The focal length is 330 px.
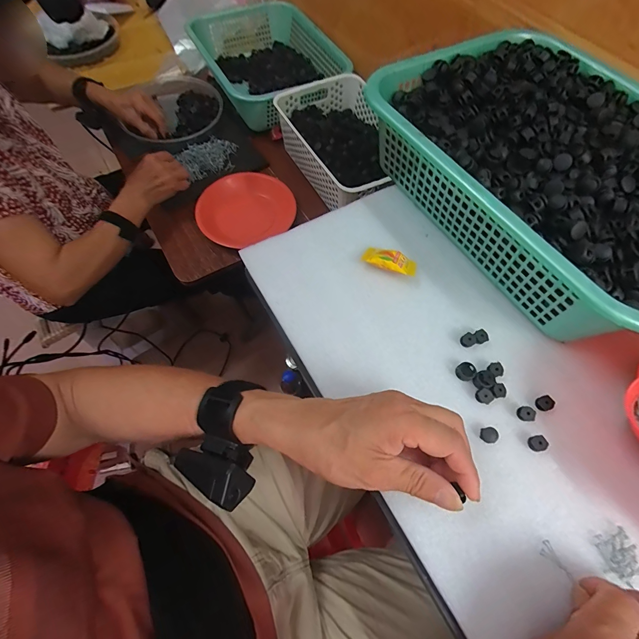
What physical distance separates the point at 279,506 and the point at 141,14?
4.979 feet

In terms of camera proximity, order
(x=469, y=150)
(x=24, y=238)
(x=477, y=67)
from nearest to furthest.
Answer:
(x=469, y=150) → (x=477, y=67) → (x=24, y=238)

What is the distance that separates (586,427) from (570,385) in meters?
0.040

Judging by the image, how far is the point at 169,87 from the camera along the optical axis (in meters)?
0.876

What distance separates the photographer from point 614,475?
28.6 cm

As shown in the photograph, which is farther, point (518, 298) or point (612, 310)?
point (518, 298)

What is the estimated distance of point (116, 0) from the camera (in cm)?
102.2

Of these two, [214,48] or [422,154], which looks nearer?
[422,154]

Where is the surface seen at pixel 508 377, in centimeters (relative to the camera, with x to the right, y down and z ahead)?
(18.3, 5.6, 32.3)

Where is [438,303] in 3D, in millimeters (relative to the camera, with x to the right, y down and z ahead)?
(128, -18, 360)

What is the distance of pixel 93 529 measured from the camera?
0.260m

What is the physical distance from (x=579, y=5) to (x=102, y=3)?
1355 mm

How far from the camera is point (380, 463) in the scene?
23.1 cm

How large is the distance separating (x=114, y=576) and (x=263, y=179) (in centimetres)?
67.5

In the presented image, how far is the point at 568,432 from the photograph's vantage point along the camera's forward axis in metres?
0.303

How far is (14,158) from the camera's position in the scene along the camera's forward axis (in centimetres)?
55.9

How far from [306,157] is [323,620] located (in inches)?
29.03

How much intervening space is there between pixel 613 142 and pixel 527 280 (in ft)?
0.602

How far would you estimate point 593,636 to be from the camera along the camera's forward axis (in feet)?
0.653

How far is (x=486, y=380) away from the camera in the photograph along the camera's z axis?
0.314m

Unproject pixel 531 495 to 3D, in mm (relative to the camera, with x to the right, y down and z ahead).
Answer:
(178, 148, 280)

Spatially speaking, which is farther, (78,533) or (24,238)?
(24,238)

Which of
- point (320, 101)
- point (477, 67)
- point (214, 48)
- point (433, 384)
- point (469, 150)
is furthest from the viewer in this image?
point (214, 48)
